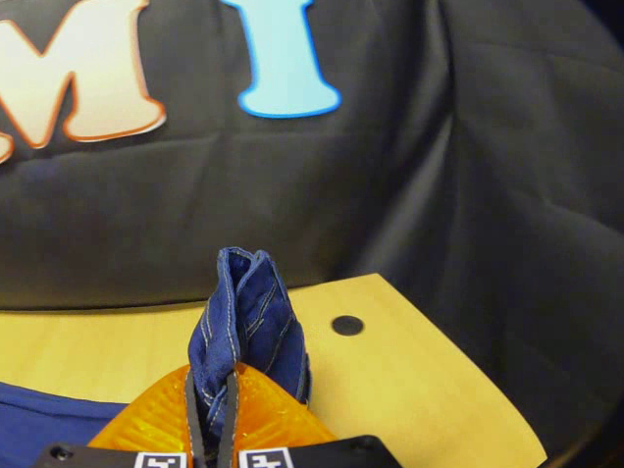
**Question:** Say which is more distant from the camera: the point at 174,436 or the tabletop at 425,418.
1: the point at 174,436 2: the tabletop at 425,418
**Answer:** 2: the tabletop at 425,418

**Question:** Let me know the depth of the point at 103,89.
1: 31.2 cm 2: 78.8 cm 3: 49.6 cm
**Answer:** 1: 31.2 cm

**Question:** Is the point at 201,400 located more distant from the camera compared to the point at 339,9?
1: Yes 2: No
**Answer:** 2: No

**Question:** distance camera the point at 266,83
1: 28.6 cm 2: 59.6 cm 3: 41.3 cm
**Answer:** 3: 41.3 cm

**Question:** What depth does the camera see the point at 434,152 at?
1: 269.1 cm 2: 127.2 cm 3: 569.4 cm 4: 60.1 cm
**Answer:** 4: 60.1 cm

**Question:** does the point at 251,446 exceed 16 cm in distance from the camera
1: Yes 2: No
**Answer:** 2: No

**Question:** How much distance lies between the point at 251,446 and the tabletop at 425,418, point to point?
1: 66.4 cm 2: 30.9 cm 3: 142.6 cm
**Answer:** 2: 30.9 cm

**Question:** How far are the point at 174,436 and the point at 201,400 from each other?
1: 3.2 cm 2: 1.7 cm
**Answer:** 1: 3.2 cm

